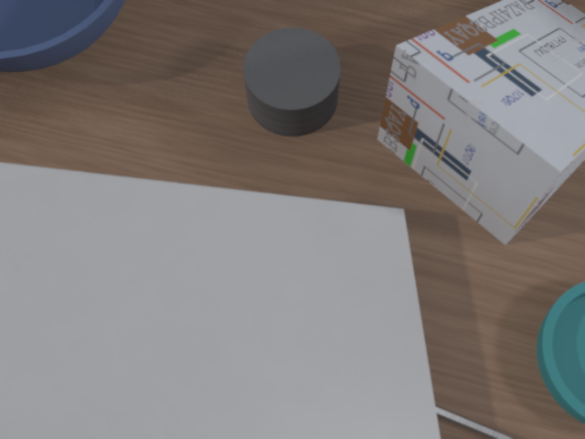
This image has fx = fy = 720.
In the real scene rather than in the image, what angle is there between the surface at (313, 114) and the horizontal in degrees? 90°
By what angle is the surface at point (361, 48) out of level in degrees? 0°
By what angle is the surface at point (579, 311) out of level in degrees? 0°
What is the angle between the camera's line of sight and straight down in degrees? 22°
